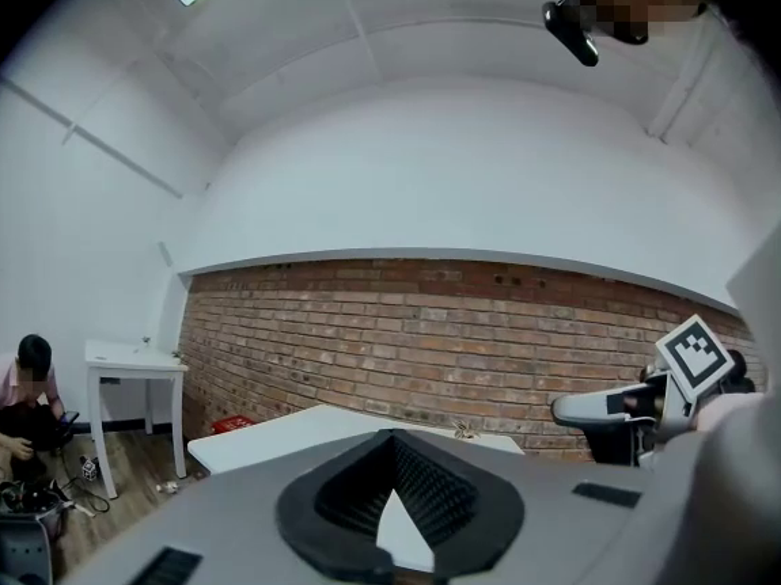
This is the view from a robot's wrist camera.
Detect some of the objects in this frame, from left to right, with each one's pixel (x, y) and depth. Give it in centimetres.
red plastic basket: [235, 422], 87.5 cm
small white table: [317, 437], 54.9 cm

